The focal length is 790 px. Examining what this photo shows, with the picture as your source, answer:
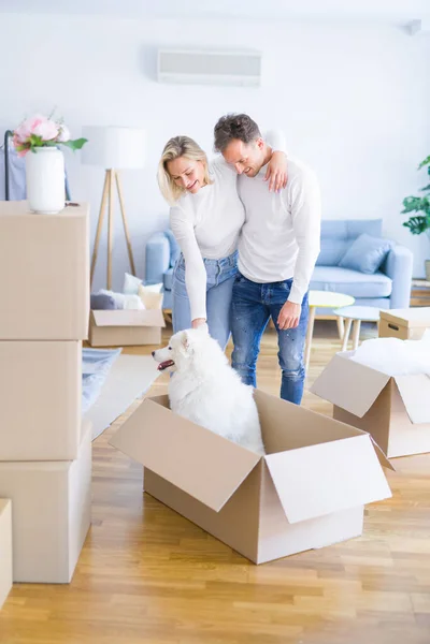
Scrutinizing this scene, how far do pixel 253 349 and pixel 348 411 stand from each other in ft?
1.56

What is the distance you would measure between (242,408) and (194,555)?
1.72 ft

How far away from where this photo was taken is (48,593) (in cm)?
216

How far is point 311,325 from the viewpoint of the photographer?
4.66m

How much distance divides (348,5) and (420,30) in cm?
83

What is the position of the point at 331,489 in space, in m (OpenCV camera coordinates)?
(0.34, 0.49, 2.29)

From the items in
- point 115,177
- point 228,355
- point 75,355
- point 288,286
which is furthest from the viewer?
point 115,177

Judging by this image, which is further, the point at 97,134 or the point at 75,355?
the point at 97,134

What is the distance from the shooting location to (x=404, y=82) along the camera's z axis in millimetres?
6227

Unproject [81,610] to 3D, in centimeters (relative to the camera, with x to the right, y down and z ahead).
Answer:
(-35, 76, 208)

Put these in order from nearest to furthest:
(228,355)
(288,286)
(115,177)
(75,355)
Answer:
(75,355)
(288,286)
(228,355)
(115,177)

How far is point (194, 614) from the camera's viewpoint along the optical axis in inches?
82.0

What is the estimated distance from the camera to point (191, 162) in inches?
104

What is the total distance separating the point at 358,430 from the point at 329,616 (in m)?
0.62

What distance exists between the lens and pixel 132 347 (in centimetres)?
513

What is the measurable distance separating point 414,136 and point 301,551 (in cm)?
466

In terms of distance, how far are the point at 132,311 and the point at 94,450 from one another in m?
1.94

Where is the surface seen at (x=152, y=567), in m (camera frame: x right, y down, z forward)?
(-0.19, 0.73, 2.32)

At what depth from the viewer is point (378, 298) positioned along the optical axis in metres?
5.54

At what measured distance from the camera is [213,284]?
2943 mm

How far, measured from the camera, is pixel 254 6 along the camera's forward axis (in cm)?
551

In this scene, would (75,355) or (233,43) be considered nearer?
(75,355)

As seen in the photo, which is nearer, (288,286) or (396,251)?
(288,286)
